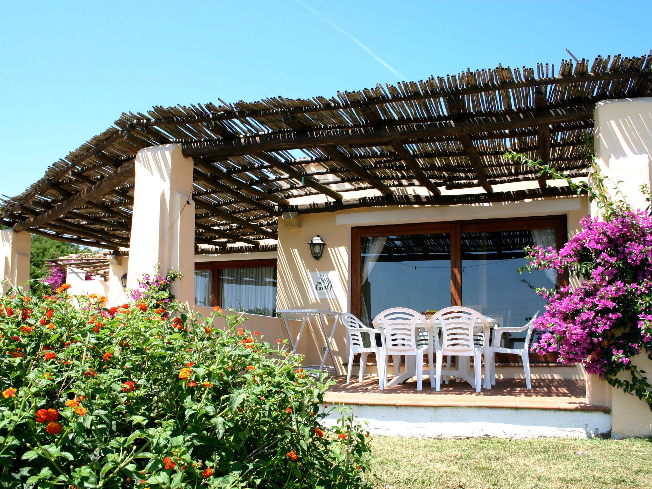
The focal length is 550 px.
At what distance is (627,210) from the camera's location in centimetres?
418

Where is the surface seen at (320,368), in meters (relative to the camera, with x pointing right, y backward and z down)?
(-0.07, -7.21, 1.63)

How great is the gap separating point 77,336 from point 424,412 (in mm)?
3105

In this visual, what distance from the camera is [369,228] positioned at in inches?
316

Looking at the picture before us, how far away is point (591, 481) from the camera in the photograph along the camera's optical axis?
3.13 m

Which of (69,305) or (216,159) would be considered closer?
(69,305)

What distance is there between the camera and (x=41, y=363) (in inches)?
79.0

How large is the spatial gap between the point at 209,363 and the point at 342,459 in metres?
0.67

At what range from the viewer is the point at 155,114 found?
5203mm

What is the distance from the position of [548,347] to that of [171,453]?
11.4ft

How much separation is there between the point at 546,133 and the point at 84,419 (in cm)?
482

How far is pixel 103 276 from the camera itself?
13.1 m

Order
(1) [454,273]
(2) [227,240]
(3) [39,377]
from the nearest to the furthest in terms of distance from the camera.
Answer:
1. (3) [39,377]
2. (1) [454,273]
3. (2) [227,240]

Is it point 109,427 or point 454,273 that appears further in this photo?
point 454,273

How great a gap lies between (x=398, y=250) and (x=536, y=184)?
2067 mm

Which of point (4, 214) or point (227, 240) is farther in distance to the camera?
point (227, 240)

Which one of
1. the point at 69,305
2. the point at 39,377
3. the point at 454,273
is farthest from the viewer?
the point at 454,273

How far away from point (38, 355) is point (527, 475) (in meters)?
2.77

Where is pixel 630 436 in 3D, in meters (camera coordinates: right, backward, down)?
(2.28, -4.10, 1.44)

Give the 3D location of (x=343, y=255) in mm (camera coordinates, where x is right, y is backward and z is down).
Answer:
(255, -8023, 166)

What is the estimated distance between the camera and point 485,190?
7113mm

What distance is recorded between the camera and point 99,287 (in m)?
12.7

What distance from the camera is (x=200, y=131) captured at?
18.0 ft
